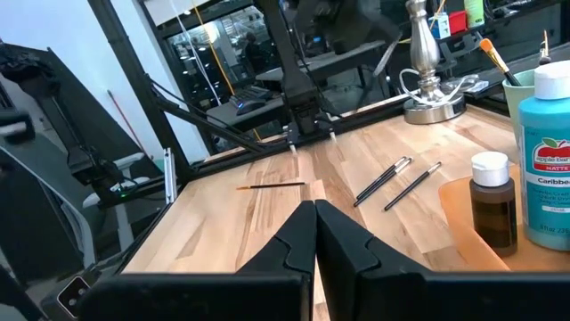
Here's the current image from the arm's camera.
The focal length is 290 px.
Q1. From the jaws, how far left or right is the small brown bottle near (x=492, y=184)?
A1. right by 16.2 centimeters

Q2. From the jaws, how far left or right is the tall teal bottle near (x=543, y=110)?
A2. right by 18.2 centimeters

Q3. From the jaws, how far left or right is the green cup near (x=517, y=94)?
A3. right by 27.5 centimeters

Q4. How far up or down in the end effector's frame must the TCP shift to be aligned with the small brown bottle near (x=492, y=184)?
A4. down by 5.0 centimeters

